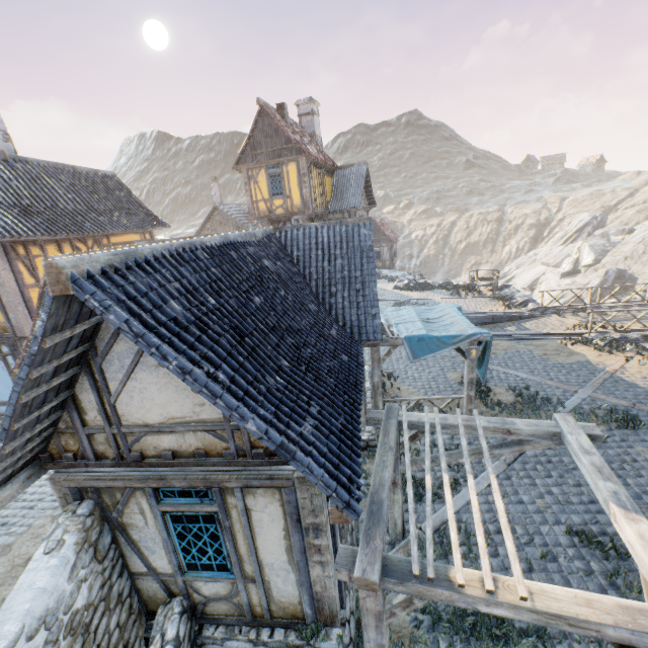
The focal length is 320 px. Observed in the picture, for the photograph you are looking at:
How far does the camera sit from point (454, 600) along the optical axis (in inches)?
125

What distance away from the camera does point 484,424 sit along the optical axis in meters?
5.46

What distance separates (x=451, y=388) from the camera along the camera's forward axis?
1225 cm

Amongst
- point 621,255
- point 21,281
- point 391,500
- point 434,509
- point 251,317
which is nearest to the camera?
point 251,317

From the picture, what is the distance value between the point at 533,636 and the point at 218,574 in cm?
494

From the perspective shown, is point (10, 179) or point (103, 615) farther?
point (10, 179)

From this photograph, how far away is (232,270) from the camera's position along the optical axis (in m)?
5.79

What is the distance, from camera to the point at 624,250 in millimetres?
35344

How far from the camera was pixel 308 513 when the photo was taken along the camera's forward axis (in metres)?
4.45

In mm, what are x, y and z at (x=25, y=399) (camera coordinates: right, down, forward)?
(-3298, 834, 3584)

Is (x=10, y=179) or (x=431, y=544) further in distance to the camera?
(x=10, y=179)

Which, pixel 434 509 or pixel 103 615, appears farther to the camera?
pixel 434 509

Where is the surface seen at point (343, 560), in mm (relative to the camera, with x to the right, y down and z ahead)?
(216, 2581, 3537)

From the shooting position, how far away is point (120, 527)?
4895 mm

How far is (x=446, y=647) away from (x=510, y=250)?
210ft

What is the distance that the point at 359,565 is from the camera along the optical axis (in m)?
3.40

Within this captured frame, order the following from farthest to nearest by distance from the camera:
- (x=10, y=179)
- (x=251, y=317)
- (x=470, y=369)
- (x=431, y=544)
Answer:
(x=10, y=179)
(x=470, y=369)
(x=251, y=317)
(x=431, y=544)

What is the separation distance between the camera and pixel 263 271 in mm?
7027

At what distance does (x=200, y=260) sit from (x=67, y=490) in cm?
394

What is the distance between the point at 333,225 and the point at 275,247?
204 centimetres

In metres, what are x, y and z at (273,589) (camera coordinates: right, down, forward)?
(-0.78, 4.12, 5.02)

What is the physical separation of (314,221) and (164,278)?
59.7ft

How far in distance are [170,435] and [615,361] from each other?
15.9m
